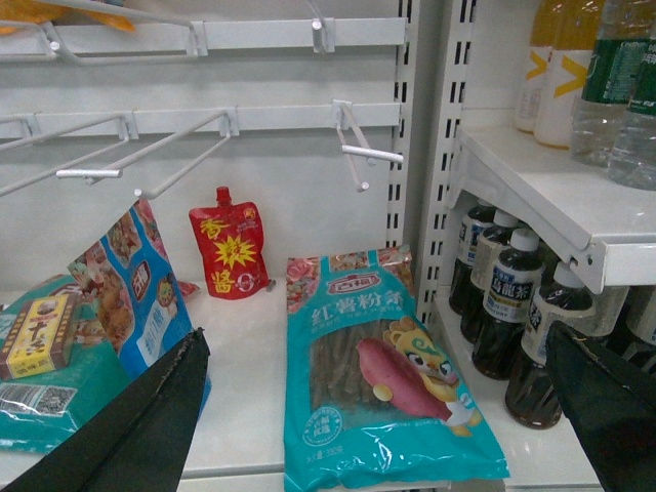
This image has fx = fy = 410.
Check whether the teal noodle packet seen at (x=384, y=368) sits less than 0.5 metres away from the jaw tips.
yes
